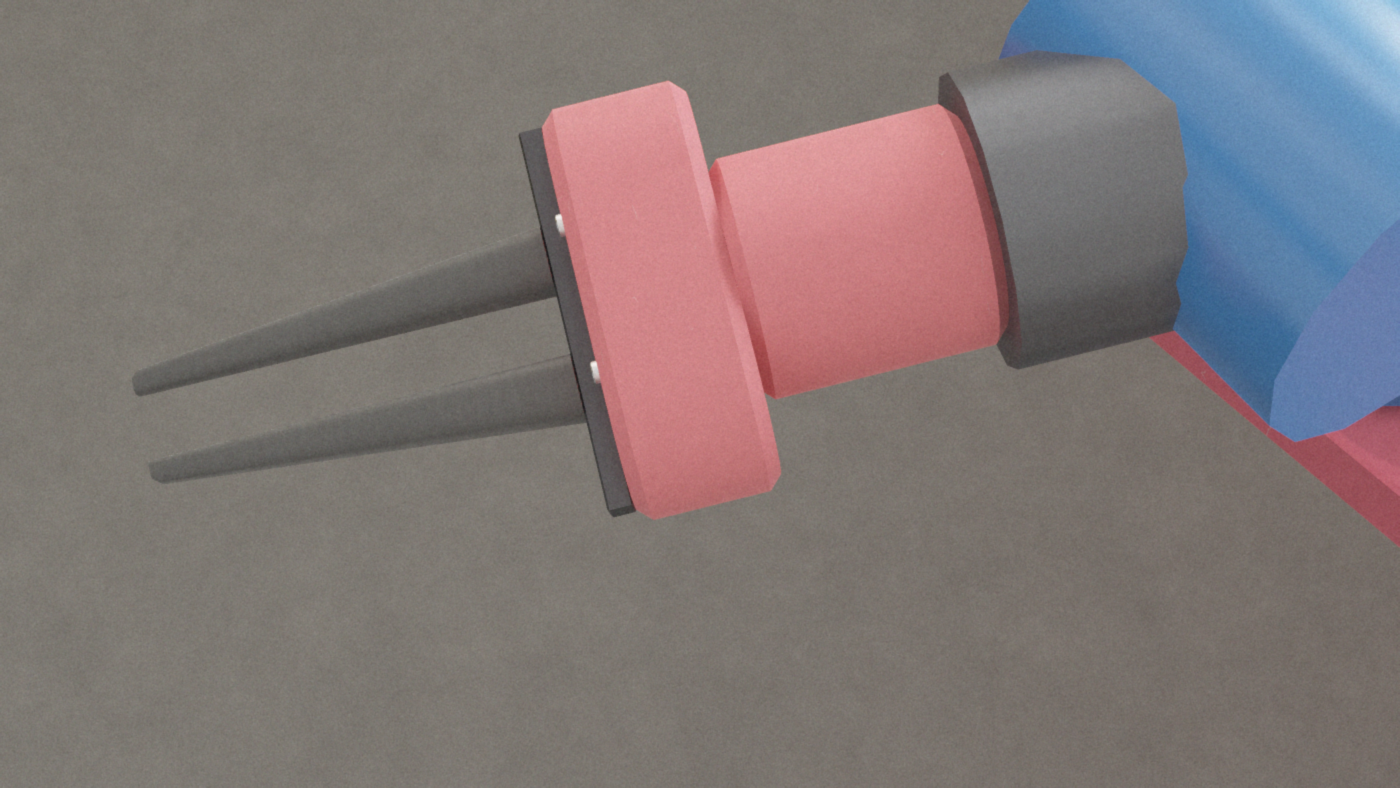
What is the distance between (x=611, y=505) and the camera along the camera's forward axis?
484mm

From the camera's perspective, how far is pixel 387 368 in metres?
1.876

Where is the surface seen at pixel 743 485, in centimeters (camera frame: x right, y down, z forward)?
(1.0, 2.0, 48.0)

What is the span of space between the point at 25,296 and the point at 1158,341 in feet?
4.231

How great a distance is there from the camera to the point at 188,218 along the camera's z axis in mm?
1973

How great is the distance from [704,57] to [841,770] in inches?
29.90

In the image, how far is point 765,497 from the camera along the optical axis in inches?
70.91

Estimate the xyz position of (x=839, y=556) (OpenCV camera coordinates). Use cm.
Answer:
(11.3, 13.1, 176.8)

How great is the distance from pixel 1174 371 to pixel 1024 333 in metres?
1.445

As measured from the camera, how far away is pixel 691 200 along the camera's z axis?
0.474 metres

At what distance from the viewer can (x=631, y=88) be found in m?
2.074

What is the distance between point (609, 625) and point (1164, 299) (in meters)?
1.280

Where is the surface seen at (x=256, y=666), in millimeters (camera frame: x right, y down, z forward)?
(-346, 212, 1704)

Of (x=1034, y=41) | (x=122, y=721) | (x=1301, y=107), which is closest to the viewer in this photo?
(x=1301, y=107)

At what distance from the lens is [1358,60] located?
0.453 m

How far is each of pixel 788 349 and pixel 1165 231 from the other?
0.084 m

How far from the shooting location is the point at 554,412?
48.7cm

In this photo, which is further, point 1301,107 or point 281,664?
point 281,664

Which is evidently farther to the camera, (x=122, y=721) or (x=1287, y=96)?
(x=122, y=721)

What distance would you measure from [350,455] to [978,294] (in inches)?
5.73

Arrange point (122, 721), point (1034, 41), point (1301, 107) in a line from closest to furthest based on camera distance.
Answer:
point (1301, 107) → point (1034, 41) → point (122, 721)

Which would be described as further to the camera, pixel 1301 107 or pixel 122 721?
pixel 122 721

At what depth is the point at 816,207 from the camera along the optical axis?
1.548 ft
